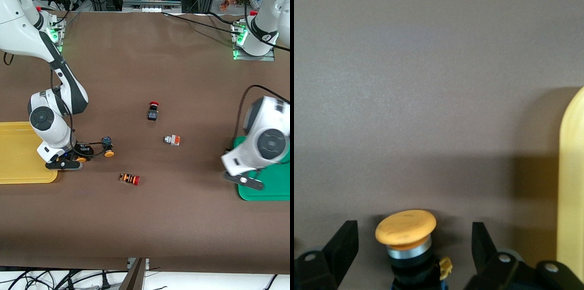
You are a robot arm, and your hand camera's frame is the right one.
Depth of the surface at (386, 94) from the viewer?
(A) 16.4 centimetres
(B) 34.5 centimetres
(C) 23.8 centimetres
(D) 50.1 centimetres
A
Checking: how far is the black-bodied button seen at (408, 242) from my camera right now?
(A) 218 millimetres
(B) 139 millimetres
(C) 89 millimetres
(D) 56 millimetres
B
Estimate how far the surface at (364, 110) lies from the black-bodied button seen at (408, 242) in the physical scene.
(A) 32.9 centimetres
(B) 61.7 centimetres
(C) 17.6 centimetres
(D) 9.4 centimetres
D
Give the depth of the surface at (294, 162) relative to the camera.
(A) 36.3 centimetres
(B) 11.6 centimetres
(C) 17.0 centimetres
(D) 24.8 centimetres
C
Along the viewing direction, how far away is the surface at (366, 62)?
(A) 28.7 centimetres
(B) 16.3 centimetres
B
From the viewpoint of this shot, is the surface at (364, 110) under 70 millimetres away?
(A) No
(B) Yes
A
